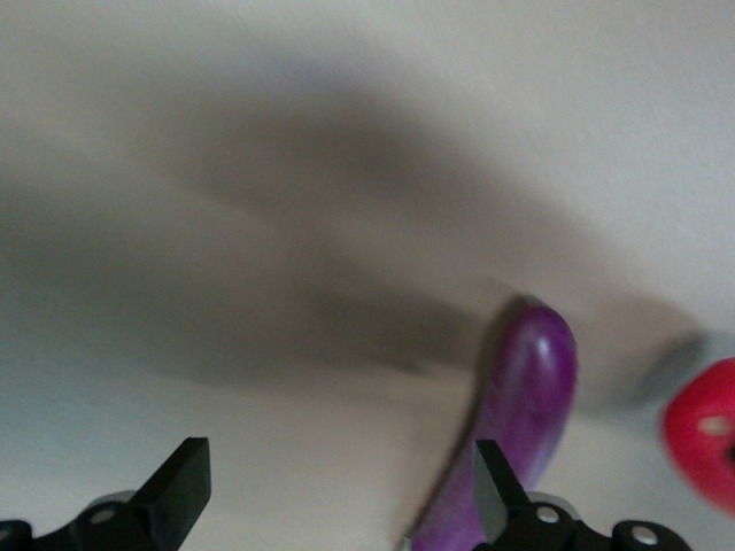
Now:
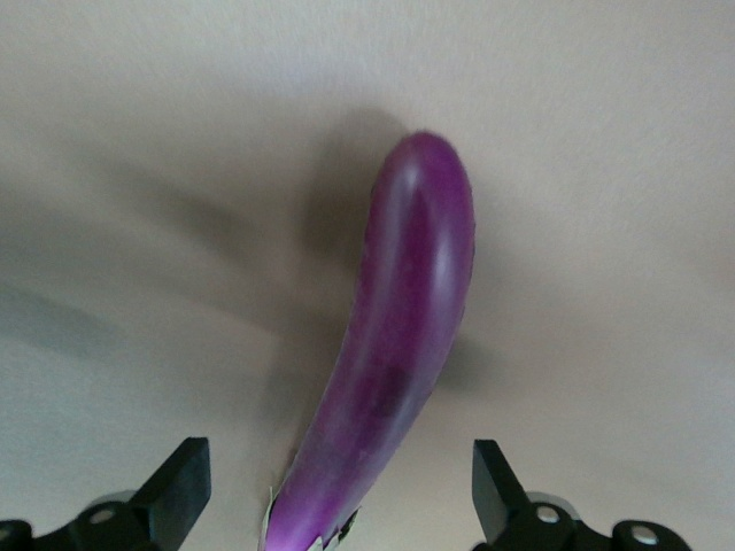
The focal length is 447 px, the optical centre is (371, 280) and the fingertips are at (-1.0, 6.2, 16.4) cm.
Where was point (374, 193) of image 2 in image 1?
[503, 337]
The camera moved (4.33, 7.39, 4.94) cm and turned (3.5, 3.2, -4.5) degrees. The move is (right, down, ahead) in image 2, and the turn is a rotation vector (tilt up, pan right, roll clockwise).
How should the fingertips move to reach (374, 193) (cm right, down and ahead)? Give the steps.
Same point in image 1: (503, 337)
Lens distortion: small
With the camera's turn undone = (503, 337) rotated by (-3.5, -3.2, 4.5) degrees = (472, 373)
Parallax in y = 373 - 193 = 180 px
Pixels from centre = 373 - 280 = 93 px
Depth = (focal length * move down - pixels from centre * move ahead) / parallax = (447 * 7.39 - 93 * 4.94) / 180 = (3303.33 - 459.42) / 180 = 2843.91 / 180 = 15.8 cm
Right of the camera = (x - centre x) * depth / focal length = (374 - 371) * 15.8 / 447 = 0.1 cm
Down from the camera = (y - centre y) * depth / focal length = (193 - 280) * 15.8 / 447 = -3.1 cm
From the fingertips = (right, down, depth) - fingertips = (0.1, -3.1, 15.8) - (-1.0, 6.2, 16.4) = (1.1, -9.3, -0.6) cm
Between the fingers? no
